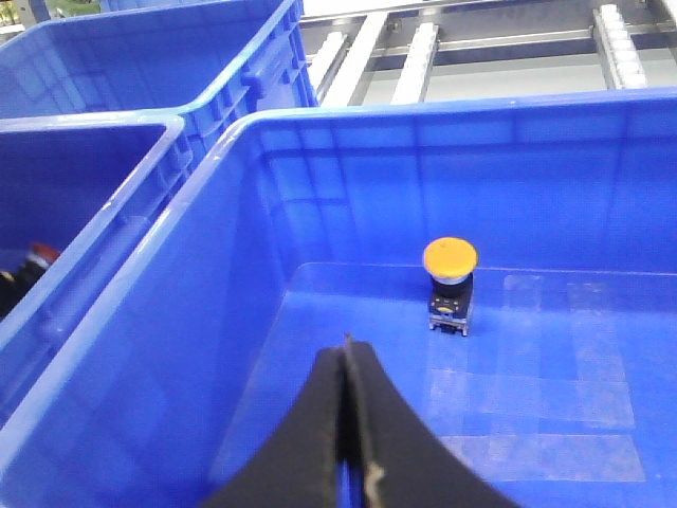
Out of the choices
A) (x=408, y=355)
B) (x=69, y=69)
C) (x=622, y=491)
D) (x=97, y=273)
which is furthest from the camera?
(x=69, y=69)

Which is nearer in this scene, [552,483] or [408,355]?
[552,483]

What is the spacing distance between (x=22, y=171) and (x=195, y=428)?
0.32 meters

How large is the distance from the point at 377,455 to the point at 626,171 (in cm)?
34.4

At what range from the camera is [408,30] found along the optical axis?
0.94 metres

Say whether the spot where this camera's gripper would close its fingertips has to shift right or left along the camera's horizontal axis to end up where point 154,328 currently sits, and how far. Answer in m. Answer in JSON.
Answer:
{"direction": "left", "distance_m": 0.107}

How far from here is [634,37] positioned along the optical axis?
0.81 meters

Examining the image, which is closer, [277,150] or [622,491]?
[622,491]

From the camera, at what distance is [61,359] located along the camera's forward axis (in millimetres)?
245

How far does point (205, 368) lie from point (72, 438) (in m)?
0.11

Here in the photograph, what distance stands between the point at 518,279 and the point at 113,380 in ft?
1.01

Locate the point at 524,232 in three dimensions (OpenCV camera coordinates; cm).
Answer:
(14.2, -0.8, 40.6)

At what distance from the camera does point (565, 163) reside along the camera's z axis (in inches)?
14.08

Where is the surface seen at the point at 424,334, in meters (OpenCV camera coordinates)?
(0.064, 0.071, 0.403)

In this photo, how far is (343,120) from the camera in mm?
376

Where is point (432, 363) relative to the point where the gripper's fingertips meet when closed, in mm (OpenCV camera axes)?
(65, 56, 262)

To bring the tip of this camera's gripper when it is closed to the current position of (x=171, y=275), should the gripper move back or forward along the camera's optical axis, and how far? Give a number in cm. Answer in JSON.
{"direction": "forward", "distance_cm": 19.2}

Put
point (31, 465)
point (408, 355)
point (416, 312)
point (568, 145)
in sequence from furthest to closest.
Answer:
point (416, 312), point (408, 355), point (568, 145), point (31, 465)

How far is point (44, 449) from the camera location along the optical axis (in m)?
0.22

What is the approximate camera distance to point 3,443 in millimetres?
212

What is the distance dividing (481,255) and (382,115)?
150 mm

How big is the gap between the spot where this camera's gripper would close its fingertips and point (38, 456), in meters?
0.18

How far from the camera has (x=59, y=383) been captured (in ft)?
0.77

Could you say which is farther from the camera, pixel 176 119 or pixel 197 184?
pixel 176 119

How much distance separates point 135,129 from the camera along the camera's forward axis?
422 mm

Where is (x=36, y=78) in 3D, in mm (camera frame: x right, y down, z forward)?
(-432, -232, 739)

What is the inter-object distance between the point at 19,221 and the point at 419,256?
41.9cm
